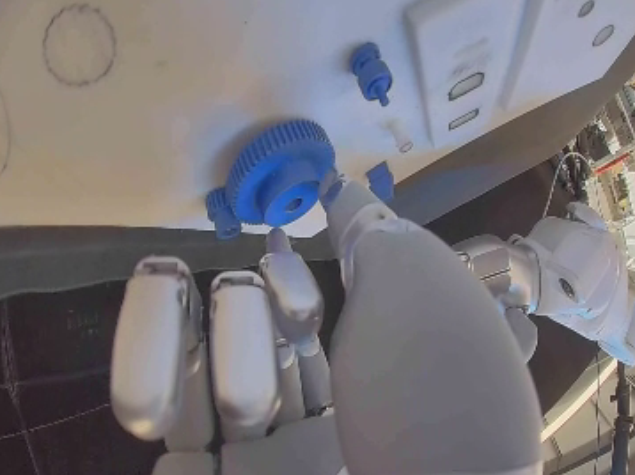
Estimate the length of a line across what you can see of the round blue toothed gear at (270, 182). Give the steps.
True span ≈ 5.8 cm
Edges: (235, 212), (327, 137)
Apparent span = √((327 - 235)² + (212 - 137)²) = 119 px
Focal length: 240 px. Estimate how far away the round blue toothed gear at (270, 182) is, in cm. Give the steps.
Depth = focal length × true span / apparent span = 240 × 5.8 / 119 = 11.7 cm
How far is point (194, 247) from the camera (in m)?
0.174
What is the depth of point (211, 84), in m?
0.069
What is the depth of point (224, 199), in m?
0.125
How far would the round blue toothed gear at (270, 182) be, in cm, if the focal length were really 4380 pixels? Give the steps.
Depth = focal length × true span / apparent span = 4380 × 5.8 / 119 = 213.5 cm
